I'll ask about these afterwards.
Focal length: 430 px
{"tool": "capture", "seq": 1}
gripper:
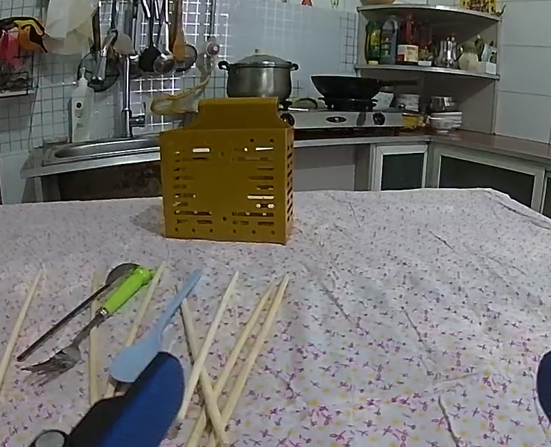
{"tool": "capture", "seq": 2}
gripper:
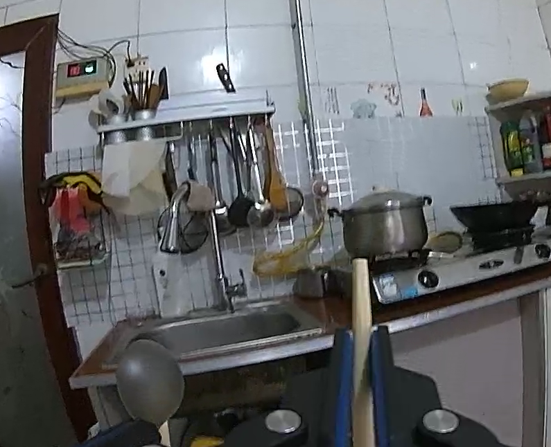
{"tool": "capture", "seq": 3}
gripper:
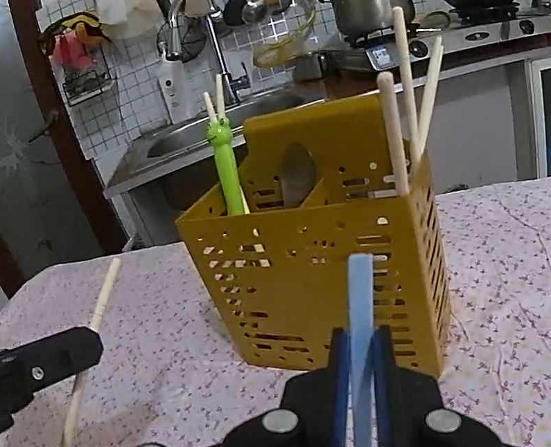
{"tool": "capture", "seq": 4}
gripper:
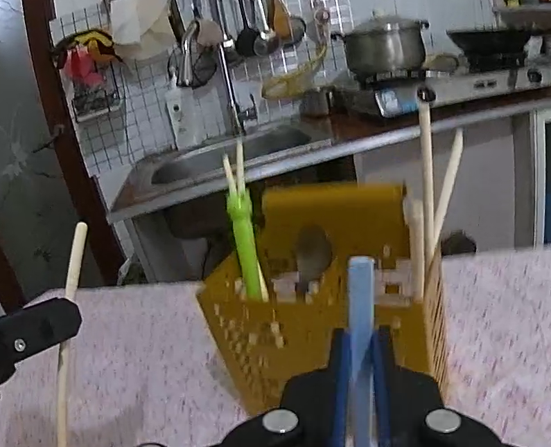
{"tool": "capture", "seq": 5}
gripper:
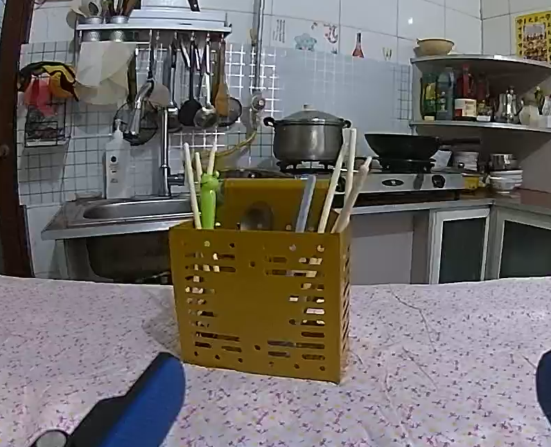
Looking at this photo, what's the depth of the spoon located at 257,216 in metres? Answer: 0.420 m
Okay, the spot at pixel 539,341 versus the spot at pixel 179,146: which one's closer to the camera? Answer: the spot at pixel 539,341
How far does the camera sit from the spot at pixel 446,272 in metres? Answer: 1.474 m
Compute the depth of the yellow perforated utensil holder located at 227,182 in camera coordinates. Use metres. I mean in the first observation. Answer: 0.487 m
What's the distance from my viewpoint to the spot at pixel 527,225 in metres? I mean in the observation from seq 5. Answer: 1.368 m
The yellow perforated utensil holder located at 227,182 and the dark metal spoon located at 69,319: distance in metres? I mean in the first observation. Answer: 0.238 m
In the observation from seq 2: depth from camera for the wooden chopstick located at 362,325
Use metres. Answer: 0.122 m
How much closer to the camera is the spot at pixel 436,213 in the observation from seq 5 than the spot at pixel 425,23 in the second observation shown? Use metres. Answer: 0.215 m
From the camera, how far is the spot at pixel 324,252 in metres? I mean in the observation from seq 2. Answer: 1.481 m
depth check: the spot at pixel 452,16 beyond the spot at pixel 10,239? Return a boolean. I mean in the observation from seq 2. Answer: true
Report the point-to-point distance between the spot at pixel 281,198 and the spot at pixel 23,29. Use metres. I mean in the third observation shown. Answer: 1.480 m
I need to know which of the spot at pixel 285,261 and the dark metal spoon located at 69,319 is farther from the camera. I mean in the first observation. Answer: the spot at pixel 285,261
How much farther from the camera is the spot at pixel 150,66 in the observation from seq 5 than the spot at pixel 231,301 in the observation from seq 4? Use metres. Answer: 1.216 m
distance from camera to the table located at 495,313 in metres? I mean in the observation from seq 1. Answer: 0.306 m
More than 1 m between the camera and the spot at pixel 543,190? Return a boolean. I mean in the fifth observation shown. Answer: true
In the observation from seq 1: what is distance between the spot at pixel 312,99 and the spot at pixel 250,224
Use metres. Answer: 1.660 m
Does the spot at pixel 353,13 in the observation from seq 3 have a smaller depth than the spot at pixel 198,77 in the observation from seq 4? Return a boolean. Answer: true
